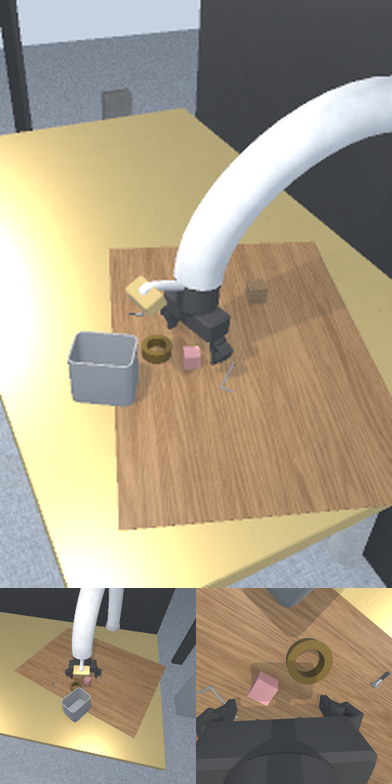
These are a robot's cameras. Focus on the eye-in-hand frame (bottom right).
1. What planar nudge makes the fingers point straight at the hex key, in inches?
3.2in left, 0.1in up
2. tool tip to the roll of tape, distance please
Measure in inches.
About 2.5in
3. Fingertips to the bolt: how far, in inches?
About 5.3in
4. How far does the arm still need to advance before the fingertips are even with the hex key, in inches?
About 0.7in
